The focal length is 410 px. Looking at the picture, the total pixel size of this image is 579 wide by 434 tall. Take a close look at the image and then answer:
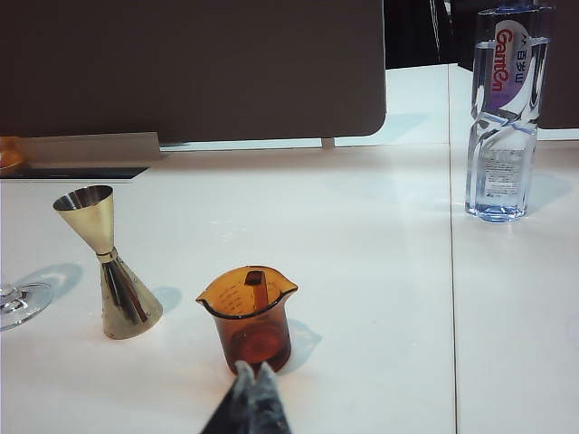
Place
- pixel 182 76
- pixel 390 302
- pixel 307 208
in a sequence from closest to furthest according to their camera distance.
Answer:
pixel 390 302, pixel 307 208, pixel 182 76

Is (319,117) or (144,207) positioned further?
(319,117)

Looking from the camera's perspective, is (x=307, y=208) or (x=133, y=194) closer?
(x=307, y=208)

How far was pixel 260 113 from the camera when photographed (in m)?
0.718

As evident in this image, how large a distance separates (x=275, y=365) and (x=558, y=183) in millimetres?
417

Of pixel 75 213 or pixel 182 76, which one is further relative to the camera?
pixel 182 76

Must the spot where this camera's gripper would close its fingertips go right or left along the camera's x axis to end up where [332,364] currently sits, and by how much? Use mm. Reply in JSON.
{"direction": "right", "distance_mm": 36}

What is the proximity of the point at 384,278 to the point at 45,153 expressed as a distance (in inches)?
31.85

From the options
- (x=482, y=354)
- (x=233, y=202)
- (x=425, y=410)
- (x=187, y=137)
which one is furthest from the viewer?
(x=187, y=137)

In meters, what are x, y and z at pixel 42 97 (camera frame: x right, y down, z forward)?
(-0.510, -0.239, 0.834)

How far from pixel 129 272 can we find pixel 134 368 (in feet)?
0.267

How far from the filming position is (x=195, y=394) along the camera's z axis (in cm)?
29.0

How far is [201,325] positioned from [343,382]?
136 mm

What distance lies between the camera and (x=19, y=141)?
888mm

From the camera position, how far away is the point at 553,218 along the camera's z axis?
1.417 ft

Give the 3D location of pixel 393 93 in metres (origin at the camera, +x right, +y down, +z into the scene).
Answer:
(0.243, -0.302, 1.018)

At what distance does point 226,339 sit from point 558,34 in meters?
0.567

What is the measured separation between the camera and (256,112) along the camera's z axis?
72.0cm

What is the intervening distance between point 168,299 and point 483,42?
1.232 ft

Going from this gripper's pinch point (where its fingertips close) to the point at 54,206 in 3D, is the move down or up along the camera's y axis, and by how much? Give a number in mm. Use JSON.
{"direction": "up", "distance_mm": 44}

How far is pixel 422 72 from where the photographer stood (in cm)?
118.7

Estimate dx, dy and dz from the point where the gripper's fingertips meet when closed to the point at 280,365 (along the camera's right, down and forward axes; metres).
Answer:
(-0.001, 0.072, 0.205)

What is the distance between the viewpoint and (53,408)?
0.296m

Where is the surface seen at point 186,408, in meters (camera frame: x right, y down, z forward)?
(-0.073, 0.131, 0.282)

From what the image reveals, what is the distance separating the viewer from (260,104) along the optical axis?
70.9cm

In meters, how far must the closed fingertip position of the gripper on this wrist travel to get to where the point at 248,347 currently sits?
0.198

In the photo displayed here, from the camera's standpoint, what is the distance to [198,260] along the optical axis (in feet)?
1.475
